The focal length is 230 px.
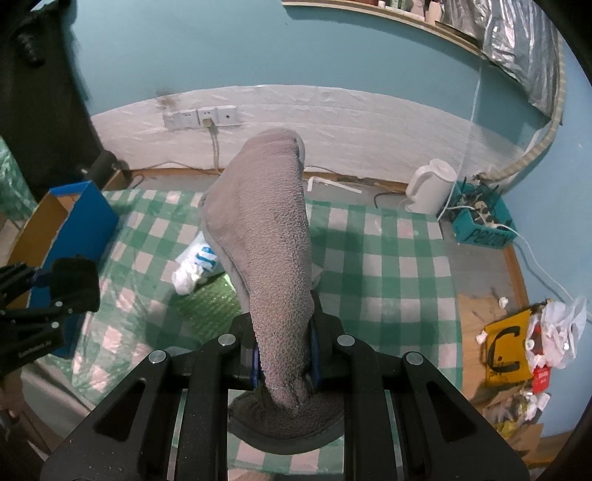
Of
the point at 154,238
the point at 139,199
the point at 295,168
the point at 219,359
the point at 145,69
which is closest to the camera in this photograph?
the point at 219,359

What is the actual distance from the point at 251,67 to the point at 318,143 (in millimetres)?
380

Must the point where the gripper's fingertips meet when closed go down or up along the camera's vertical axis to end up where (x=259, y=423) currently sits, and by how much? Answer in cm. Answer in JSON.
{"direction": "down", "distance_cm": 4.1}

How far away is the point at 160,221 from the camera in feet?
1.188

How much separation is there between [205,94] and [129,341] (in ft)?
2.653

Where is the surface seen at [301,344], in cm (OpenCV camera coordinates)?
(0.6, 4.3, 8.6)

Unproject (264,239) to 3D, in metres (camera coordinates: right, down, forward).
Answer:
(-0.010, 0.000, 0.108)

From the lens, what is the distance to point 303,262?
0.105m

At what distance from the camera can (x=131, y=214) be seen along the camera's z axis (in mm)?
359

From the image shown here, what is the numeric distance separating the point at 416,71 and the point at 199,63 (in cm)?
72.8

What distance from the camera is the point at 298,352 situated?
3.31 inches

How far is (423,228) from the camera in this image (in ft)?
1.127

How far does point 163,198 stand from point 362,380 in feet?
1.418

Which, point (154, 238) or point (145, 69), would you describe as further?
point (145, 69)

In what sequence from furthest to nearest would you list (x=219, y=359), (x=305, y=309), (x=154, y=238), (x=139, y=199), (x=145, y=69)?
(x=145, y=69), (x=139, y=199), (x=154, y=238), (x=305, y=309), (x=219, y=359)

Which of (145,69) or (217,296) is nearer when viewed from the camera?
(217,296)

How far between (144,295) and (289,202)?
299 millimetres

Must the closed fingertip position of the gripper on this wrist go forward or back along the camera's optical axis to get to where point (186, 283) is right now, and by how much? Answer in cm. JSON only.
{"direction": "forward", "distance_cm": 15.2}

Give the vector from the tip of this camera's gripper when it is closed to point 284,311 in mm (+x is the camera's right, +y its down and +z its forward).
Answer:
(-2, -7, -38)

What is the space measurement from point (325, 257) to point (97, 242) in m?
0.410

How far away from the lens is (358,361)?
0.065 meters

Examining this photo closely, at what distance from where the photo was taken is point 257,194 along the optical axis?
12.4cm

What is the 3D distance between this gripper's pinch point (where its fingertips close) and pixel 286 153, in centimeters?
9.0

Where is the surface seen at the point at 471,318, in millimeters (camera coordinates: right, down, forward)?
(703, 299, 614)

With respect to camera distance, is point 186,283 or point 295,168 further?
point 186,283

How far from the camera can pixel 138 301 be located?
0.286 m

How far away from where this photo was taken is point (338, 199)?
0.901 metres
